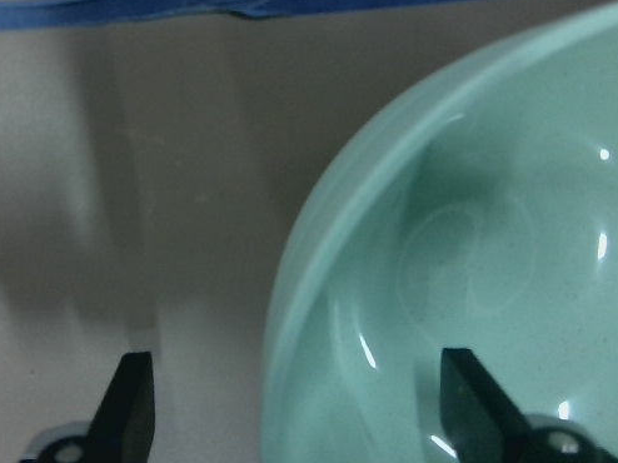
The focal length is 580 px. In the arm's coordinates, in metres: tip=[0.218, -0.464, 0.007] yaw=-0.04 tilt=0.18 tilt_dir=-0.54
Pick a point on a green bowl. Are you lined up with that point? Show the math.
Green bowl: at (476, 222)
Where the gripper would land: (294, 373)
Offset right in the image ≈ 0.052 m
Offset up in the image ≈ 0.039 m
Image right, in the arm's axes = (cos(yaw), sin(yaw)) = (cos(-0.04), sin(-0.04)) = (0.999, -0.040)
Image up, in the arm's axes = (-sin(yaw), cos(yaw)) = (0.040, 0.999)
Move = offset right · image right + offset up · image up = 0.052 · (0.999, -0.040) + 0.039 · (0.040, 0.999) = (0.054, 0.037) m
New position = tip + move = (0.218, -0.464) + (0.054, 0.037) = (0.272, -0.427) m
Length of the move = √(0.054² + 0.037²) = 0.065 m
Lined up (within 0.02 m)? 0.065 ≥ 0.02, so no
